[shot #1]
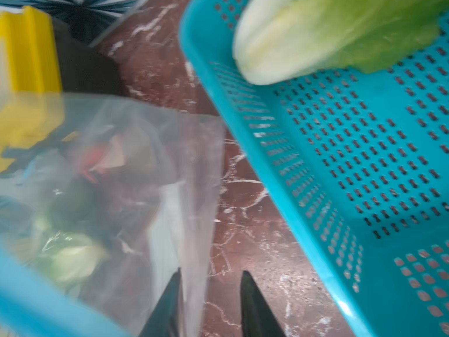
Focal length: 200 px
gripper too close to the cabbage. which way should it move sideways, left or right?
Left.
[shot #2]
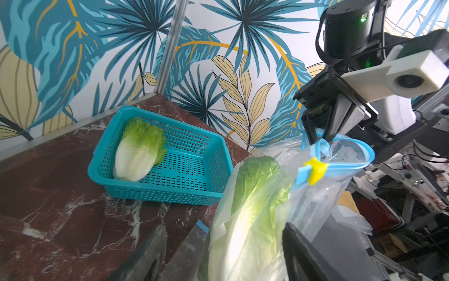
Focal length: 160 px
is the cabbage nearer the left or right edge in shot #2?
Left.
